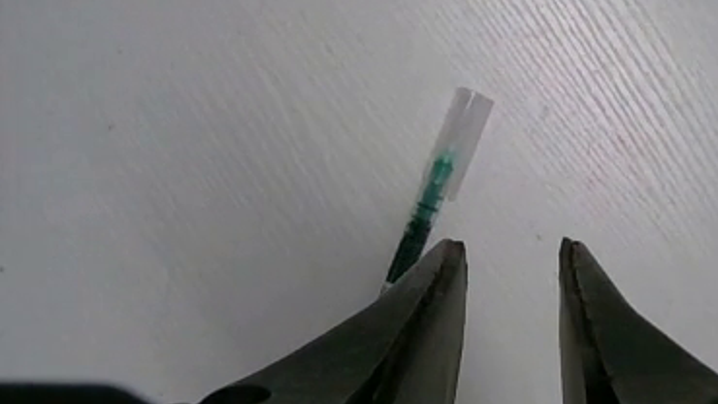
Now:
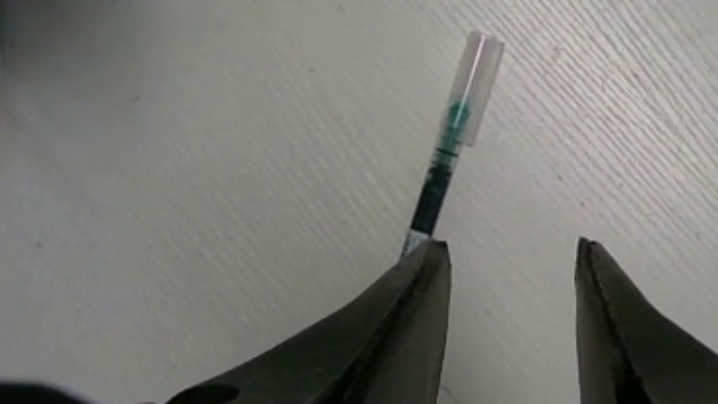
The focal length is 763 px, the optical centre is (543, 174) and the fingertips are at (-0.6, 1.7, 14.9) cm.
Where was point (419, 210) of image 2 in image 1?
[396, 261]
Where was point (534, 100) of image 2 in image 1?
[519, 157]
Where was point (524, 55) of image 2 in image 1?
[513, 111]
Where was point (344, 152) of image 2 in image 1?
[324, 197]
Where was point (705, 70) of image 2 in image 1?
[691, 141]
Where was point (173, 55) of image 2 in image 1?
[155, 81]
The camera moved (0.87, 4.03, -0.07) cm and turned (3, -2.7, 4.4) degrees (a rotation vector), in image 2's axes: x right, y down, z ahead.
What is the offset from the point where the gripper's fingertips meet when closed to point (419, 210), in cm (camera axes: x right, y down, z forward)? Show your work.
Match in image 1: (396, 261)
Lens distortion: small
Corrected for the turn = (396, 261) rotated by (-3, 2.7, -4.4) degrees = (441, 311)
Disparity in y = 311 − 210 = 101 px
Pixels from centre = 311 − 174 = 137 px
Depth = (focal length × move down − pixels from centre × move ahead) ÷ disparity = (763 × 4.03 − 137 × (-0.07)) ÷ 101 = (3074.89 − (-9.59)) ÷ 101 = 3084.48 ÷ 101 = 30.5 cm
Right of the camera = (x − centre x) × depth ÷ focal length = (419 − 543) × 30.5 ÷ 763 = -5.0 cm
Down from the camera = (y − centre y) × depth ÷ focal length = (210 − 174) × 30.5 ÷ 763 = 1.4 cm
Offset = (right, down, depth) − fingertips = (-5.0, 1.4, 30.5) − (-0.6, 1.7, 14.9) = (-4.4, -0.3, 15.6) cm
Would closing now pinch that exact spot? no
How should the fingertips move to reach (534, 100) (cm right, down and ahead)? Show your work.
Match in image 1: (519, 157)
Lens distortion: small
Corrected for the turn = (519, 157) rotated by (-3, 2.7, -4.4) degrees = (555, 197)
Disparity in y = 197 − 100 = 97 px
Pixels from centre = 197 − 174 = 23 px
Depth = (focal length × move down − pixels from centre × move ahead) ÷ disparity = (763 × 4.03 − 23 × (-0.07)) ÷ 97 = (3074.89 − (-1.61)) ÷ 97 = 3076.5 ÷ 97 = 31.7 cm
Right of the camera = (x − centre x) × depth ÷ focal length = (534 − 543) × 31.7 ÷ 763 = -0.4 cm
Down from the camera = (y − centre y) × depth ÷ focal length = (100 − 174) × 31.7 ÷ 763 = -3.1 cm
Offset = (right, down, depth) − fingertips = (-0.4, -3.1, 31.7) − (-0.6, 1.7, 14.9) = (0.2, -4.8, 16.8) cm
Would closing now pinch that exact spot? no
